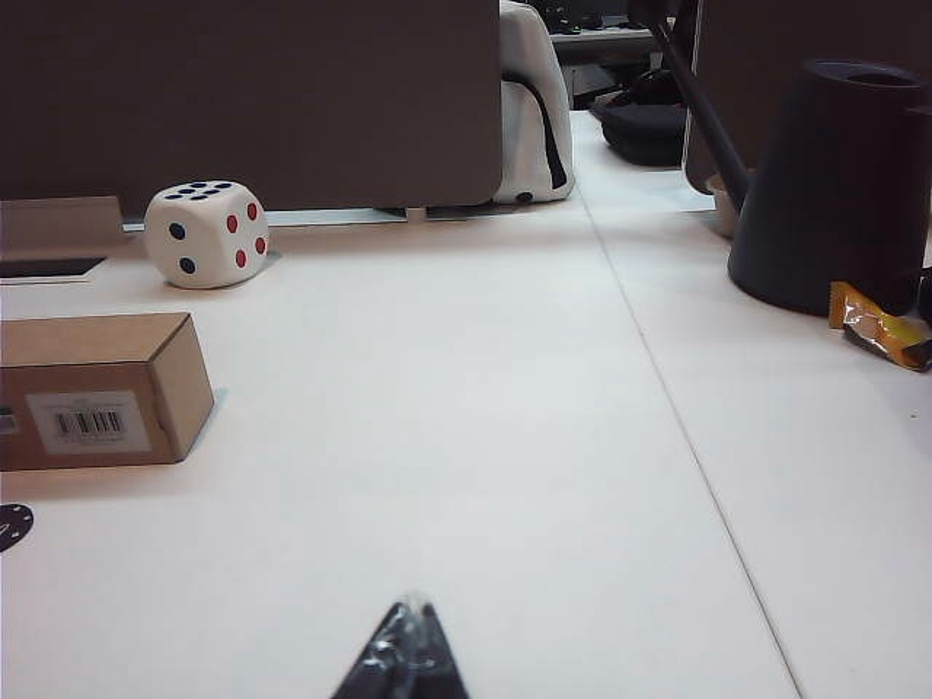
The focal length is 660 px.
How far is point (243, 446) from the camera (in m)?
0.395
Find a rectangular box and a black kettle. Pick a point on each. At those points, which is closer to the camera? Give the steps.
Rectangular box: pixel (98, 389), depth: about 36.0 cm
Black kettle: pixel (833, 207), depth: about 47.9 cm
Compare the depths: 36.0 < 47.9
Answer: rectangular box
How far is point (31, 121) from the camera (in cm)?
70.2
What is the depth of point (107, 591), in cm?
30.0
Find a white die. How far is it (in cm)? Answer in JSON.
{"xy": [206, 236], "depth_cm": 58.3}
